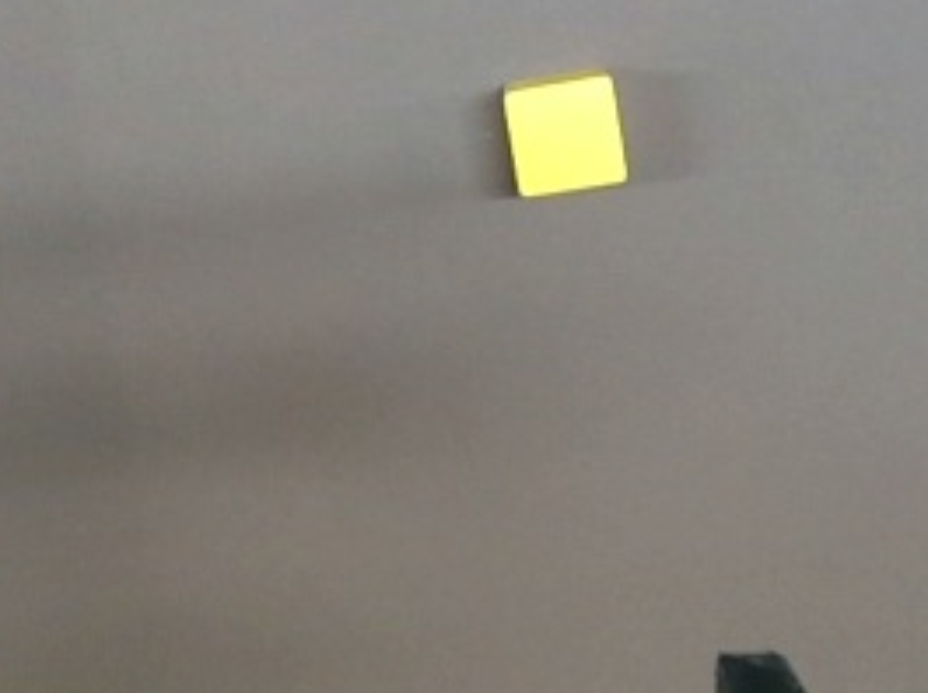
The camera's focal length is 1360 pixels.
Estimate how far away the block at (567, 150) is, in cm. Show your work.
Real size ≈ 5.2 cm
Endpoints: (557, 80), (573, 191)
Size in pixels = √((573 - 557)² + (191 - 80)²) = 112 px
Distance = focal length · real size / size in pixels = 1360 · 5.2 / 112 = 63.1 cm
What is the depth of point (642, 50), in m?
0.66
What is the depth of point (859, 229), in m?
0.66
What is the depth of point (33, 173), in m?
0.69
